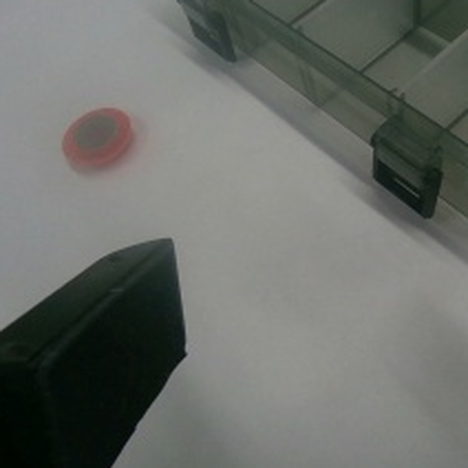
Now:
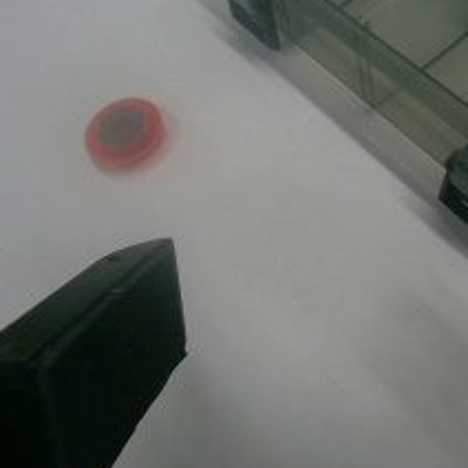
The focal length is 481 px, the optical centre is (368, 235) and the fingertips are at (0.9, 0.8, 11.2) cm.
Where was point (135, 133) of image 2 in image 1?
[107, 138]
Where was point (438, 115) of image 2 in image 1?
[367, 104]
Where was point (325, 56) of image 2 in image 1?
[275, 64]
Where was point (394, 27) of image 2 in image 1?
[325, 31]
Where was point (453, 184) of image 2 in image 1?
[380, 160]
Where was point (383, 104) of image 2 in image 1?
[327, 103]
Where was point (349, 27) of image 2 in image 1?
[286, 33]
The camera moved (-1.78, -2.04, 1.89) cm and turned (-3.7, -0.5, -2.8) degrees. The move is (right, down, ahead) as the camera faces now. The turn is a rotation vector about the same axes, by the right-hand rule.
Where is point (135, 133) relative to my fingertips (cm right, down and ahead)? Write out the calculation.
Match in image 1: (107, 138)
Lens distortion: small
Corrected for the turn = (107, 138) rotated by (3.7, 0.5, 2.8) degrees = (114, 93)
Shift in y = 93 - 133 = -40 px
Pixels from centre = 93 - 235 = -142 px
Depth = (focal length · move down - pixels from centre · move ahead) / shift = (481 · (-2.04) - (-142) · 1.89) / (-40) = (-981.24 - (-268.38)) / (-40) = -712.86 / (-40) = 17.8 cm
Right of the camera = (x - centre x) · depth / focal length = (135 - 368) · 17.8 / 481 = -8.6 cm
Down from the camera = (y - centre y) · depth / focal length = (133 - 235) · 17.8 / 481 = -3.8 cm
From the fingertips = (right, down, depth) - fingertips = (-8.6, -3.8, 17.8) - (0.9, 0.8, 11.2) = (-9.5, -4.6, 6.6) cm
Is that point where the fingertips would close? no
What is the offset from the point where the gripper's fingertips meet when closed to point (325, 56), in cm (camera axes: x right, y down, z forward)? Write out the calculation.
Match in image 1: (275, 64)
Lens distortion: small
Corrected for the turn = (275, 64) rotated by (3.7, 0.5, 2.8) degrees = (286, 24)
Shift in x = 286 - 325 = -39 px
Pixels from centre = 286 - 368 = -82 px
Depth = (focal length · move right - pixels from centre · move ahead) / shift = (481 · (-1.78) - (-82) · 1.89) / (-39) = (-856.18 - (-154.98)) / (-39) = -701.2 / (-39) = 18.0 cm
Right of the camera = (x - centre x) · depth / focal length = (325 - 368) · 18.0 / 481 = -1.6 cm
Down from the camera = (y - centre y) · depth / focal length = (56 - 235) · 18.0 / 481 = -6.7 cm
From the fingertips = (right, down, depth) - fingertips = (-1.6, -6.7, 18.0) - (0.9, 0.8, 11.2) = (-2.5, -7.5, 6.8) cm
Is that point where the fingertips would close? no
